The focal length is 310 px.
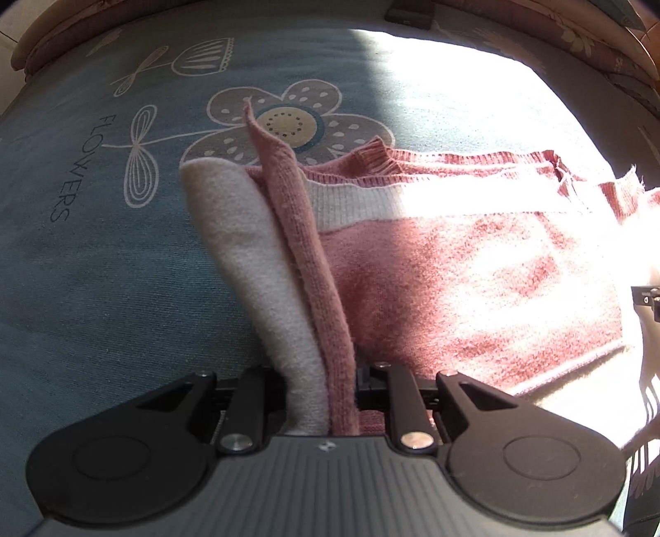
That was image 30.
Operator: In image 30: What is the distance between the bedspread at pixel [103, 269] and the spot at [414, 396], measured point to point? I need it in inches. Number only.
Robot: 8.6
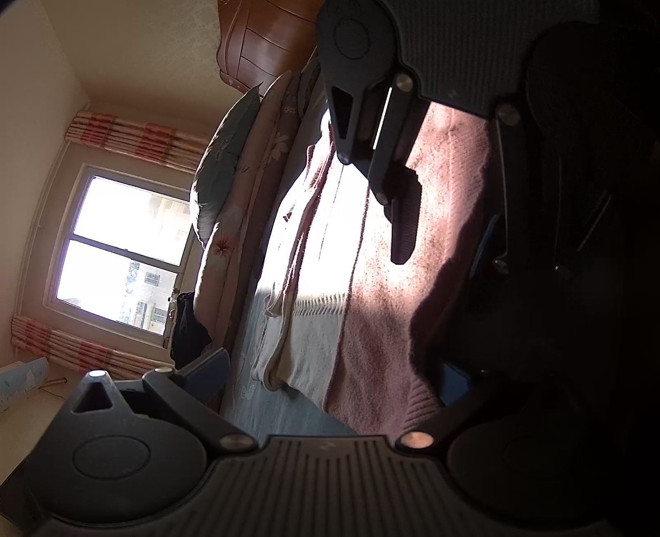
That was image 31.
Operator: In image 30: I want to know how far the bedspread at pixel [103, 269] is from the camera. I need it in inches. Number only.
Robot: 7.2
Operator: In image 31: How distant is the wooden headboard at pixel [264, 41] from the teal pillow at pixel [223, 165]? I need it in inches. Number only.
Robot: 32.3
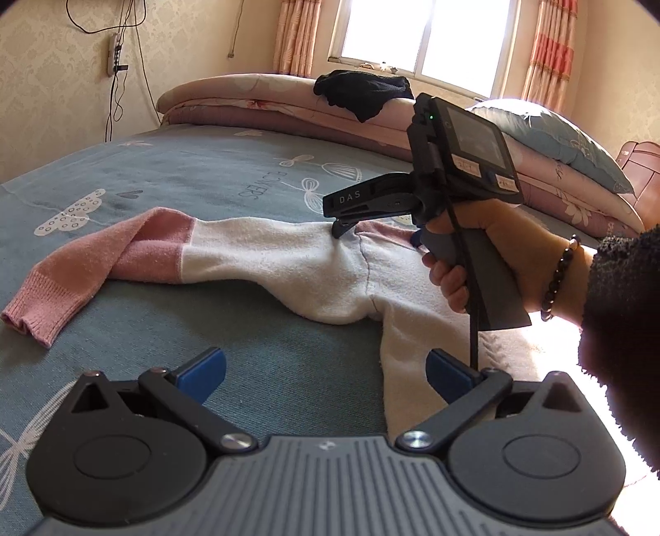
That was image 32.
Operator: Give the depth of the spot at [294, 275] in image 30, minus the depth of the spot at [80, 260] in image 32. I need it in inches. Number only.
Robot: -3.7
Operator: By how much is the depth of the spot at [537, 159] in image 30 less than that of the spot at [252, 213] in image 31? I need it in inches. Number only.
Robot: 36.1
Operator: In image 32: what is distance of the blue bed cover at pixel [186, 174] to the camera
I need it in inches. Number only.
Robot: 17.5
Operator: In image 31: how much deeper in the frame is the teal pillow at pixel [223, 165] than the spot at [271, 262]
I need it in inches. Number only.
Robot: 13.1
